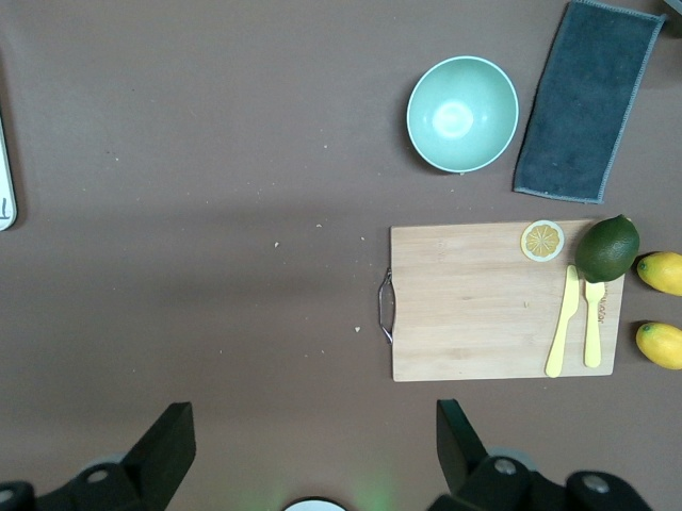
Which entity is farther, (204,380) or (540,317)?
(204,380)

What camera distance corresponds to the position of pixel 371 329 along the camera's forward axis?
61.4 cm

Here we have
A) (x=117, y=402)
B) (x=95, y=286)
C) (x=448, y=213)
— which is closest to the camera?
(x=448, y=213)

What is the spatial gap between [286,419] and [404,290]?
0.286 meters

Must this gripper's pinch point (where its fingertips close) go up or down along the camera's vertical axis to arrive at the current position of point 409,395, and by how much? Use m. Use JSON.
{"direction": "down", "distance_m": 0.155}

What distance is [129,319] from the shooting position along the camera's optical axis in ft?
2.036

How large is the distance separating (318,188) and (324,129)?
0.260 feet

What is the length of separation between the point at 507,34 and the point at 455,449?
54.8cm

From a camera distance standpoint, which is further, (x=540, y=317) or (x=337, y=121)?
(x=540, y=317)

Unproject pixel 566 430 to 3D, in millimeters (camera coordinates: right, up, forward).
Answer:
(351, -274, 644)

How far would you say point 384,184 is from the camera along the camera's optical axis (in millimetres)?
564

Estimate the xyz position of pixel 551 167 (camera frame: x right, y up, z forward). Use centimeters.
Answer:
(27.9, 12.0, 54.9)

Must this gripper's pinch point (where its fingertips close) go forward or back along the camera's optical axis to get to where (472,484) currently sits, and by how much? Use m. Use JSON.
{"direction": "back", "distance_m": 0.065}

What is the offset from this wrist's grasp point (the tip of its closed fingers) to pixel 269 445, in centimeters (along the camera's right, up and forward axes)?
(-11.0, -24.7, 50.3)

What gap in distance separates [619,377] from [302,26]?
2.225ft

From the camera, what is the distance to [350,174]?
561 mm

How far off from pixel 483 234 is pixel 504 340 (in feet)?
0.533

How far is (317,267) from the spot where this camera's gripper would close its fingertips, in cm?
43.3

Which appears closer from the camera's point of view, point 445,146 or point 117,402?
point 445,146

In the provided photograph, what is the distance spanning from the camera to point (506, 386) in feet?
2.059

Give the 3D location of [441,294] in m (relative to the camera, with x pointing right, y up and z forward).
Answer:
(0.140, -0.053, 0.587)

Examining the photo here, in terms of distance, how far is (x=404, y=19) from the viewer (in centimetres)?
51.4

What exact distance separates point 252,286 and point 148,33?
1.181ft

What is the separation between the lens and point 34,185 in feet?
1.888

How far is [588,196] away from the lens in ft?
1.829

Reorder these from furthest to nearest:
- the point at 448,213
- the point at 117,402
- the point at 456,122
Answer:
1. the point at 117,402
2. the point at 448,213
3. the point at 456,122

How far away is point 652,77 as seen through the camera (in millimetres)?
523
